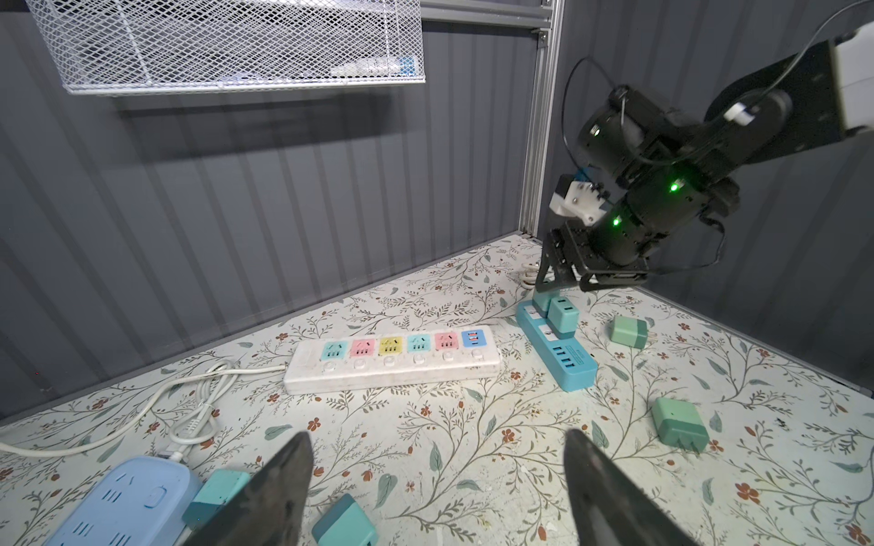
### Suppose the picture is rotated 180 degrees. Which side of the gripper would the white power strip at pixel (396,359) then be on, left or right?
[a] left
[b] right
[b] right

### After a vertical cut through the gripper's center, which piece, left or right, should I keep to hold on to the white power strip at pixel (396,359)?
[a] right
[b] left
[b] left

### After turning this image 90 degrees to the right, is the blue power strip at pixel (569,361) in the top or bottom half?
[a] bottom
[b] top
[a] bottom

